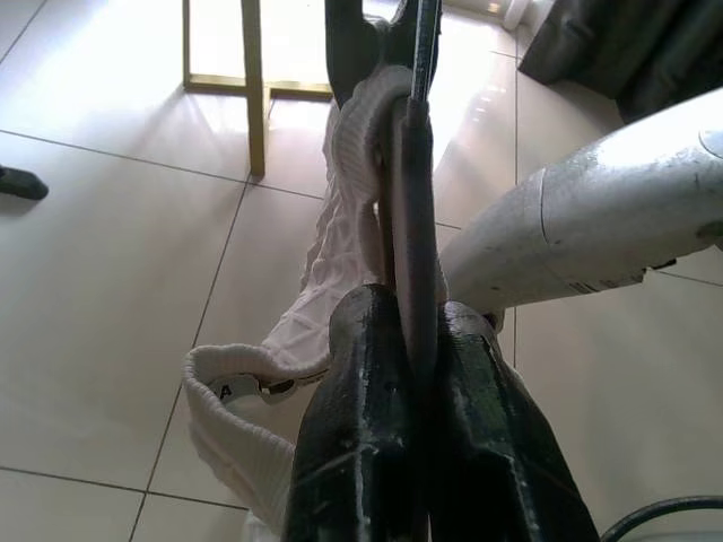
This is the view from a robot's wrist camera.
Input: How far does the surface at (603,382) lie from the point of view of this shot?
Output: 83 cm
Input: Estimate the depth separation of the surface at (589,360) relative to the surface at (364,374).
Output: 78 cm
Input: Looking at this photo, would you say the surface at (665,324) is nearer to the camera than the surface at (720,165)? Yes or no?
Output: no
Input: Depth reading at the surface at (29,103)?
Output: 90 cm
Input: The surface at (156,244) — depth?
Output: 82 cm
